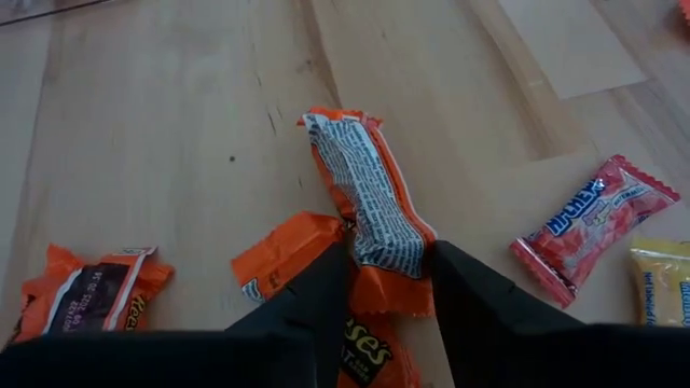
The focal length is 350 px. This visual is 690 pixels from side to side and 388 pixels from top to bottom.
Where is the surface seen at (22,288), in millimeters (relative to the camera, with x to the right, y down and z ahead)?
(-110, 31, 117)

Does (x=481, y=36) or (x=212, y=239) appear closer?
(x=212, y=239)

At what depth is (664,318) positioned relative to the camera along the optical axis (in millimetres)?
106

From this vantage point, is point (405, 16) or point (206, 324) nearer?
point (206, 324)

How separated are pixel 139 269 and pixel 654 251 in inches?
6.73

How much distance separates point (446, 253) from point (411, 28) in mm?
125

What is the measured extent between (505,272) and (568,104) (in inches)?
3.21

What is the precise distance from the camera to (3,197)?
143 mm

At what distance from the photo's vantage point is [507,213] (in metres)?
0.130

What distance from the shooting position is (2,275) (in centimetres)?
12.9

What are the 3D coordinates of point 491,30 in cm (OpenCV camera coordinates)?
(6.9, -7.9, 16.8)

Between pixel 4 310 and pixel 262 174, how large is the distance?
10.2 centimetres

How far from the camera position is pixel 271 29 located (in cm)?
17.5

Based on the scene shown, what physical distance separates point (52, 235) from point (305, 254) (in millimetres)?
103

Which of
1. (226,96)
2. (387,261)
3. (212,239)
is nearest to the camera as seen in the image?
(387,261)

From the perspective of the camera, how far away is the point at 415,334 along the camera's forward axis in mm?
114

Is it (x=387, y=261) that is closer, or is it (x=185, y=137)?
(x=387, y=261)

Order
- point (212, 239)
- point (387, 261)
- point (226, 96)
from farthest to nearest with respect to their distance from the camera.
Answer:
point (226, 96)
point (212, 239)
point (387, 261)

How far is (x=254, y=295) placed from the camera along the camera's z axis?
0.119 m

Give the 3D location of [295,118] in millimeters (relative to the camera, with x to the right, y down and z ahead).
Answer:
(-23, -33, 152)

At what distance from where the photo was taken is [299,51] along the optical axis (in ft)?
0.552

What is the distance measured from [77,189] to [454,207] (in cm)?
15.2

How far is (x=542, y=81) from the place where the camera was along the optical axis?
0.506ft
